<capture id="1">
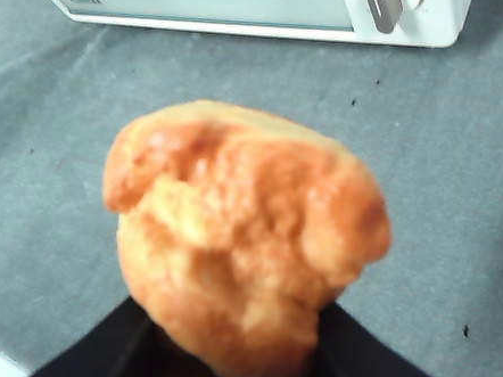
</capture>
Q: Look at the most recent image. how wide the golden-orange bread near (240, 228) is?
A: 4.6cm
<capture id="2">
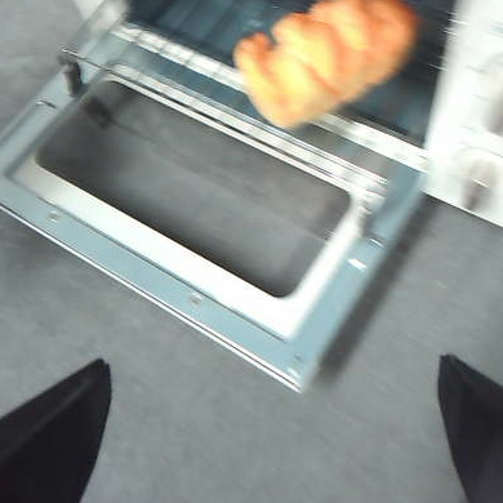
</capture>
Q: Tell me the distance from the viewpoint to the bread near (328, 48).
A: 33.8cm
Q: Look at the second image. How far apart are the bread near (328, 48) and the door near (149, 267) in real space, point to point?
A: 18.2cm
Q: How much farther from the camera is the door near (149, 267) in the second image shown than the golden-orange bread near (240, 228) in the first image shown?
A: 31.2cm
